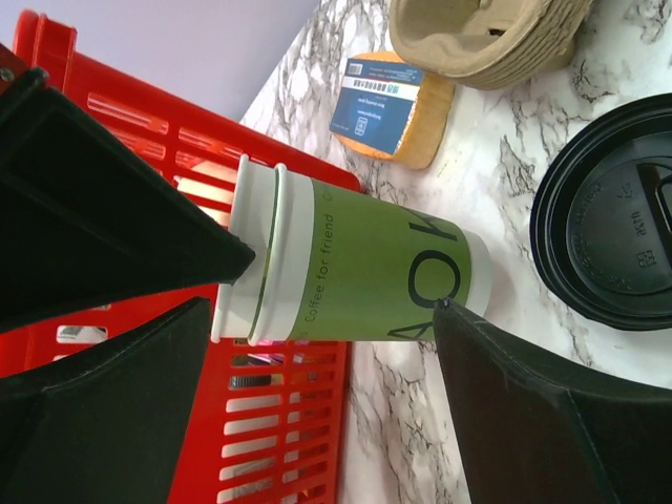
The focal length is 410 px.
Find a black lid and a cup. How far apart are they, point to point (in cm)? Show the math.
Black lid: at (601, 225), depth ≈ 18.5 cm
Cup: at (351, 267), depth ≈ 17.3 cm
Difference in the image plane ≈ 11.5 cm
Depth difference = 18.5 - 17.3 = 1.2 cm
Total distance = sqrt(difference in the image plane^2 + depth difference^2) = sqrt(11.5^2 + 1.2^2) = 11.6 cm
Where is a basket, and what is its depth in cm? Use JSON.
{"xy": [263, 440], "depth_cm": 29.1}
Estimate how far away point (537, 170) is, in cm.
22.8
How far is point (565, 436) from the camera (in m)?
0.064
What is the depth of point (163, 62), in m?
0.584
